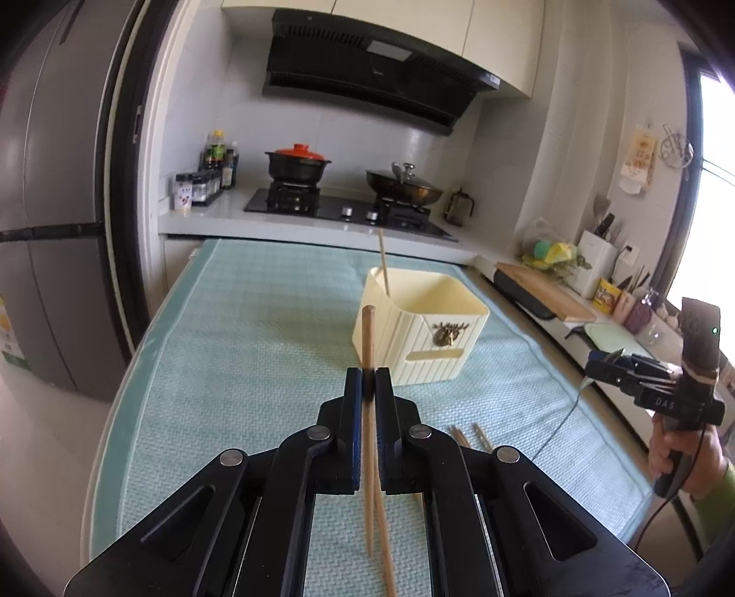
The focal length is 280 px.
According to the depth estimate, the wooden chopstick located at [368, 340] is 140 millimeters from the camera.
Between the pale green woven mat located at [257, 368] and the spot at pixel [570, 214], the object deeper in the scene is the spot at pixel [570, 214].
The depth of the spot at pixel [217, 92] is 817 millimeters.
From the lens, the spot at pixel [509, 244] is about 1067 millimeters away.
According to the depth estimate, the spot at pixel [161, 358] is 314 millimeters from the camera.
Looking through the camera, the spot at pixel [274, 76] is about 823 millimeters away.
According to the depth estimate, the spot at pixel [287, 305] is 508 millimeters from the camera.
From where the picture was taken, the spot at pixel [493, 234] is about 1157 millimeters away.
